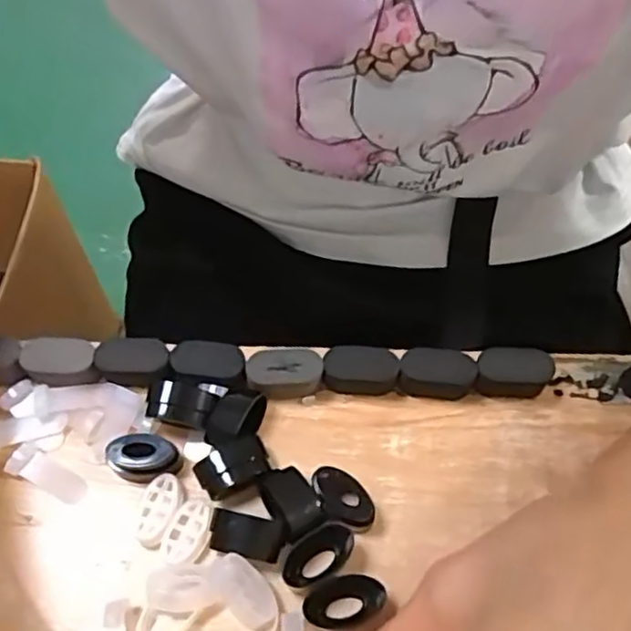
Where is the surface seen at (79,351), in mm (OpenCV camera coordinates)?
(-120, 18, 335)

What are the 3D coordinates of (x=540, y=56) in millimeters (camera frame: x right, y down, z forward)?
(87, -100, 254)

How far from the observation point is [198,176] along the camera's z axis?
419 mm

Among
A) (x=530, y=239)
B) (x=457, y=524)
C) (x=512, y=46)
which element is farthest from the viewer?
(x=530, y=239)

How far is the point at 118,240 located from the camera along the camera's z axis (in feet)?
4.035

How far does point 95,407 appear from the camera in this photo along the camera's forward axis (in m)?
0.335

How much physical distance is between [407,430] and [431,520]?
0.146ft

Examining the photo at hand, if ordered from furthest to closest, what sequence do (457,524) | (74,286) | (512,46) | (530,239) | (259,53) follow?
1. (74,286)
2. (530,239)
3. (457,524)
4. (259,53)
5. (512,46)

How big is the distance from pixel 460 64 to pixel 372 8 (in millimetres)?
40

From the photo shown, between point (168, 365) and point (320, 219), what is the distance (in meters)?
0.141

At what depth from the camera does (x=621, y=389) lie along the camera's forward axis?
339 mm

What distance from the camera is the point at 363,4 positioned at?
0.797ft

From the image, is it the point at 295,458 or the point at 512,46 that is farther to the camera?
the point at 295,458

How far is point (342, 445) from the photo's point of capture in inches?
12.90

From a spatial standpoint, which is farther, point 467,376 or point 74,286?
point 74,286

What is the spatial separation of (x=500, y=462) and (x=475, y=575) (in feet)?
0.294

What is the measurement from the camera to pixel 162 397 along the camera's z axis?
1.065ft

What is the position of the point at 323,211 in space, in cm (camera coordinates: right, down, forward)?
(0.5, -6.5, 40.8)

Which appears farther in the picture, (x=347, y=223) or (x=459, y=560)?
(x=347, y=223)

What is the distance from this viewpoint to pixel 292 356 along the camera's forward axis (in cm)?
33.0

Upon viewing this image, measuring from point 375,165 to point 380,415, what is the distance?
0.408 ft

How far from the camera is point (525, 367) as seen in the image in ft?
1.075

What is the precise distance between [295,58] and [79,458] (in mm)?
211
